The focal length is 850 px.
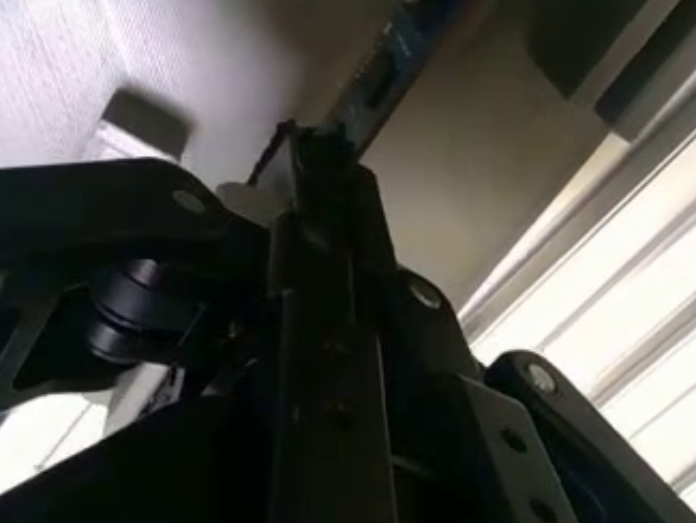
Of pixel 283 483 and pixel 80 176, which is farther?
pixel 80 176

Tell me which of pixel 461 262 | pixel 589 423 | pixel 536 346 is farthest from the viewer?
pixel 536 346

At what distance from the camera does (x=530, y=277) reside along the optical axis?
200 millimetres

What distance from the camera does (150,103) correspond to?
16.4cm

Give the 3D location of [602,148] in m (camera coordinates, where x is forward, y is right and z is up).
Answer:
(0.184, 0.054, 0.024)

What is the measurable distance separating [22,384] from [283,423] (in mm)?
36

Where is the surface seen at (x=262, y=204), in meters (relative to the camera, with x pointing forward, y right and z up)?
(0.131, -0.013, 0.009)

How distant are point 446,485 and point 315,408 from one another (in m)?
0.018

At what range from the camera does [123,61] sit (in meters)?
0.159

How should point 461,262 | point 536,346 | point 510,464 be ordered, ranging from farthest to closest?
point 536,346 → point 461,262 → point 510,464

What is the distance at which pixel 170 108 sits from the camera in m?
0.165

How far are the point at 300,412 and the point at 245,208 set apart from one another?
0.175 feet

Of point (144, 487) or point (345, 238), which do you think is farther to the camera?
point (345, 238)

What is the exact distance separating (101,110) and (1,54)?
2.2cm

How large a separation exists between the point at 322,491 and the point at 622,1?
0.124m

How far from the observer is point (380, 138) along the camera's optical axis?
17.1 cm

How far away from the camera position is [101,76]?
16.0 centimetres

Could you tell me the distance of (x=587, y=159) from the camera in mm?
178

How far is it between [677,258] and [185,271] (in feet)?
0.436

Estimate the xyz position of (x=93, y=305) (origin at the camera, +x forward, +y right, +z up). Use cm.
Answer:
(10.3, -3.2, -0.5)

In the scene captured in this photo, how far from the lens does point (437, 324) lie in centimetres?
11.9

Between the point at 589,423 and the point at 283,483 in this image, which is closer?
the point at 283,483

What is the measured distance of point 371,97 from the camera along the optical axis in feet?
0.522
